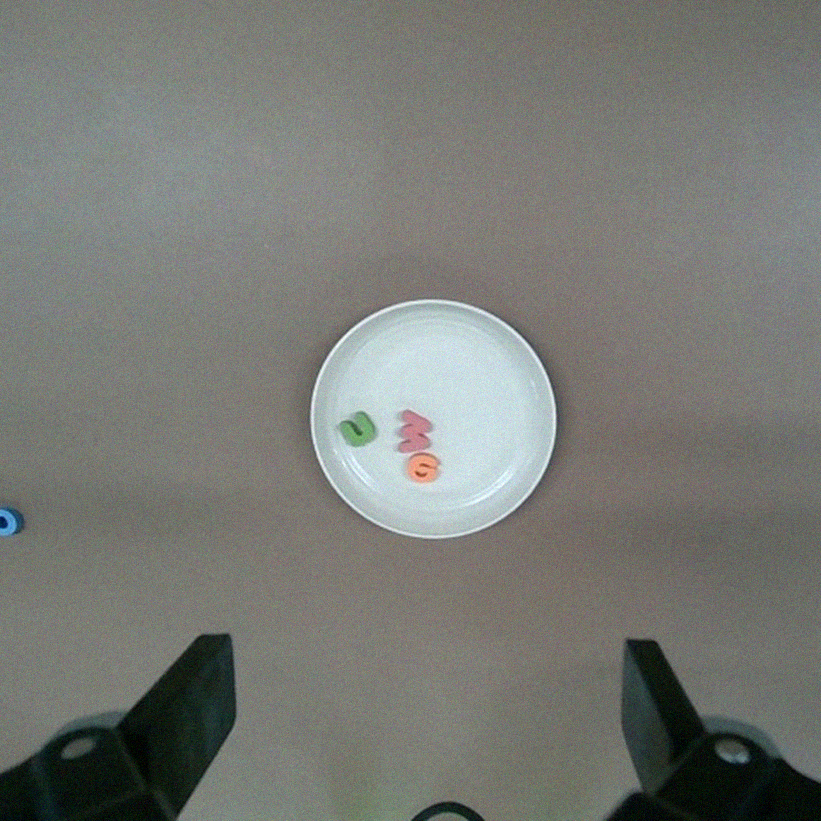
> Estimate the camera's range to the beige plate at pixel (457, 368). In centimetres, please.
55 cm or so.
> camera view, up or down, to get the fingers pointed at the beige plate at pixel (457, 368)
Direction: up.
